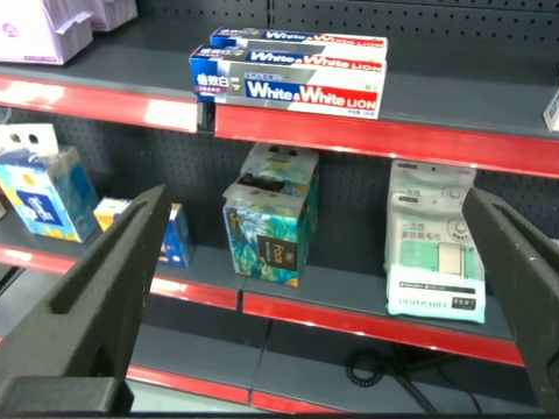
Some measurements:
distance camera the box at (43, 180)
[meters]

0.699 m from the camera.

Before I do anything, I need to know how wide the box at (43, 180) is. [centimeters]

That'd be about 16.4 cm.

